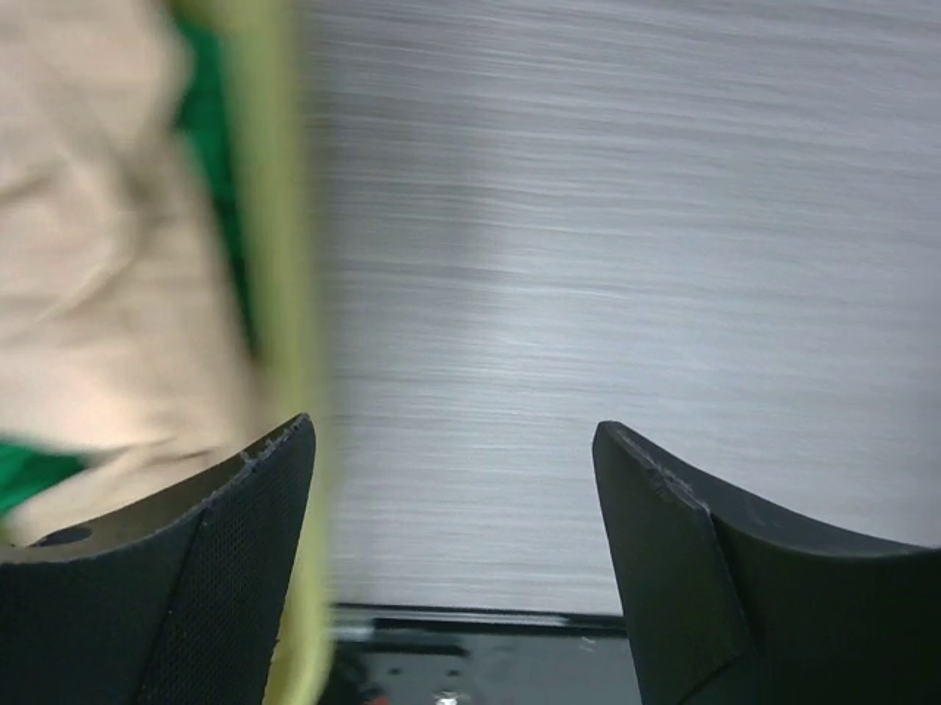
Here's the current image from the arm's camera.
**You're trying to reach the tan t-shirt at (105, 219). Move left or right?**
left

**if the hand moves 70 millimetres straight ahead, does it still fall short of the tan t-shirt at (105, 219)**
yes

